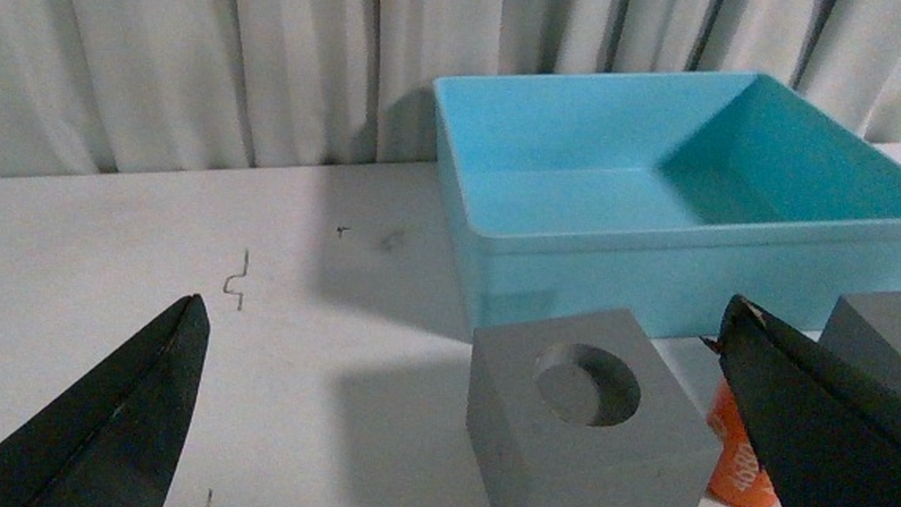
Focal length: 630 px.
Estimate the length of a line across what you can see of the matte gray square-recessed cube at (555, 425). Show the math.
Actual span ≈ 12.7 cm
Edges: (467, 425), (705, 425)
Span in pixels = 705 − 467 = 238 px
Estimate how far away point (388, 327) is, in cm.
45.3
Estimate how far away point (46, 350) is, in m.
0.44
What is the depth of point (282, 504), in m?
0.34
